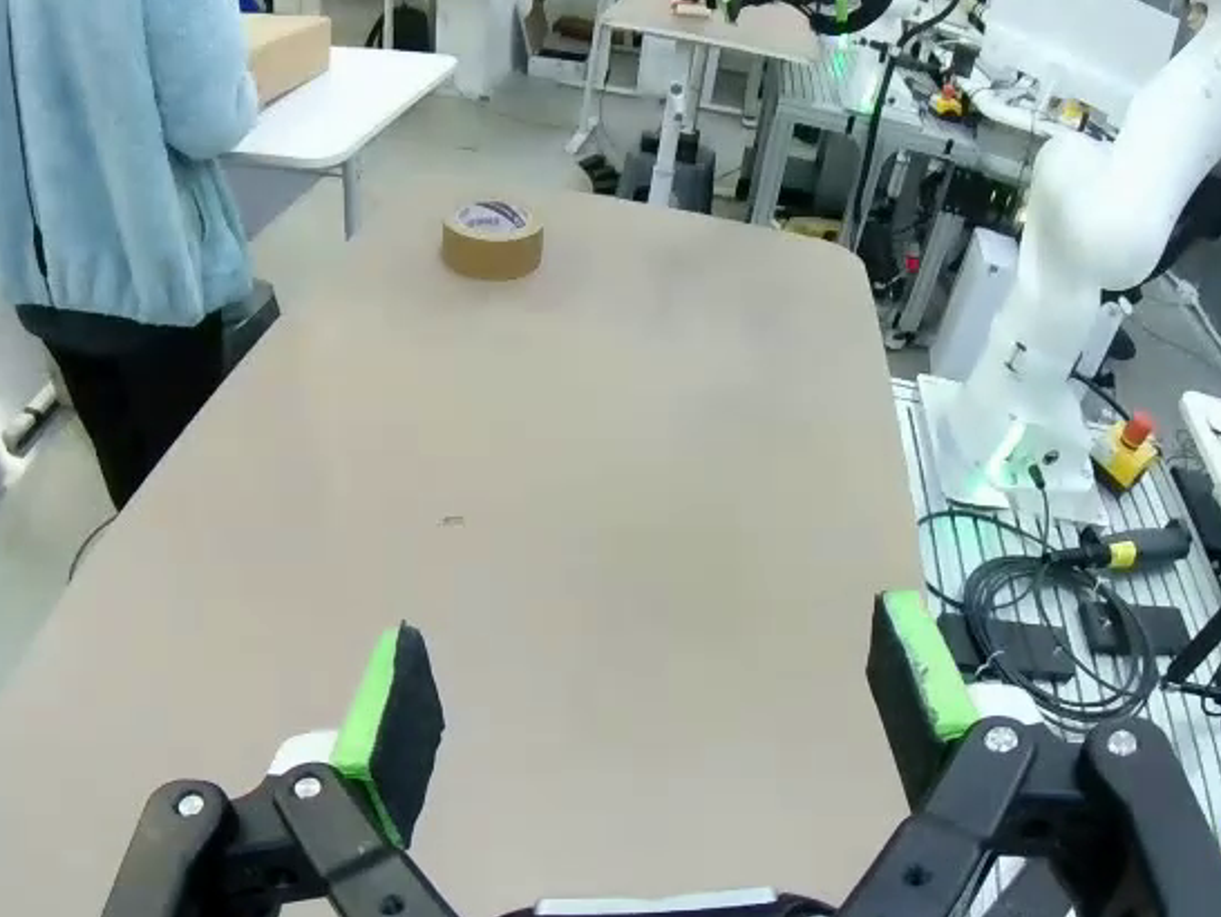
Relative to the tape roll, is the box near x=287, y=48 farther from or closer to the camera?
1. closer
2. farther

2.

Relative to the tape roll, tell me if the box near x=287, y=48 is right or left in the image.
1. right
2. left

2.

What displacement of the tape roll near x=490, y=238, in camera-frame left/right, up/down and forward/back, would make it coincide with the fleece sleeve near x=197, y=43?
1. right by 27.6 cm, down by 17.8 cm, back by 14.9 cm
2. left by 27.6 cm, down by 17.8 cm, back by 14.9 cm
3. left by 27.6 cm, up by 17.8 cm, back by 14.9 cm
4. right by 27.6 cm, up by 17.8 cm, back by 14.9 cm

3.

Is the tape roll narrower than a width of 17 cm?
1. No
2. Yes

2.

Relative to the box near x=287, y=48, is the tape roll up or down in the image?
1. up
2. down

2.

